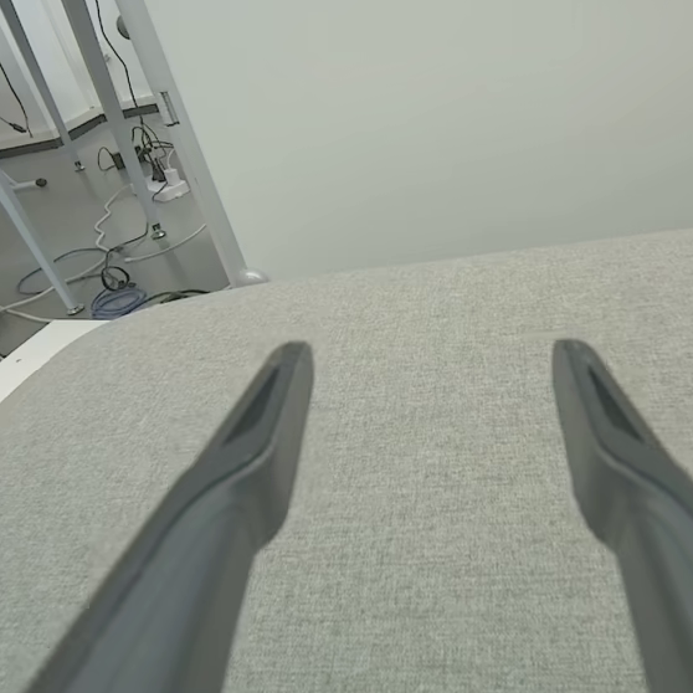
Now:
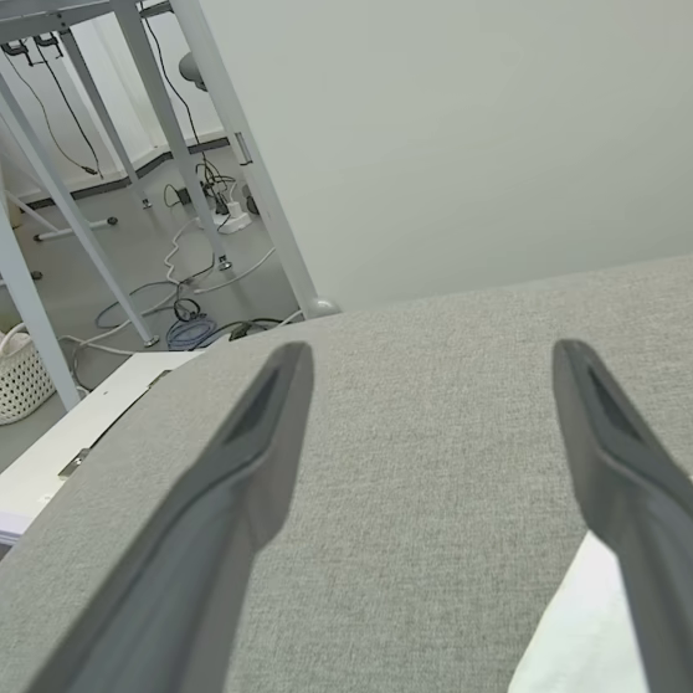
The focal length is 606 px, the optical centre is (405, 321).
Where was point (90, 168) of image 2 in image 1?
[18, 125]
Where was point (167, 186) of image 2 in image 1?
[101, 149]
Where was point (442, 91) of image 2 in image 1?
[378, 62]
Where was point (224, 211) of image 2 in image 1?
[160, 178]
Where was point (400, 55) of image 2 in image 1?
[336, 21]
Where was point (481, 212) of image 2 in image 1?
[414, 190]
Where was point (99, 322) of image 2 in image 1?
[21, 287]
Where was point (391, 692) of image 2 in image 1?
[264, 666]
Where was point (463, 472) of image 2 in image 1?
[362, 445]
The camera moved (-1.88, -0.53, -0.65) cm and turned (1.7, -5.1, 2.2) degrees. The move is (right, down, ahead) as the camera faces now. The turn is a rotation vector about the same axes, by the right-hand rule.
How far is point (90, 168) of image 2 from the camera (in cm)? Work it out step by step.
In image 1: (18, 125)
Lens distortion: small
Without the rotation = (18, 125) rotated by (-1.7, 5.1, -2.2) degrees = (87, 167)
Disparity in x = 87 − 90 = -3 px, too small to triangulate
Depth by eye ≈ 259.6 cm
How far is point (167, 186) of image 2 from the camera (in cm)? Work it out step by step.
In image 1: (101, 149)
Lens distortion: small
Without the rotation = (101, 149) rotated by (-1.7, 5.1, -2.2) degrees = (162, 185)
Disparity in x = 162 − 167 = -5 px, too small to triangulate
Depth by eye ≈ 263.7 cm
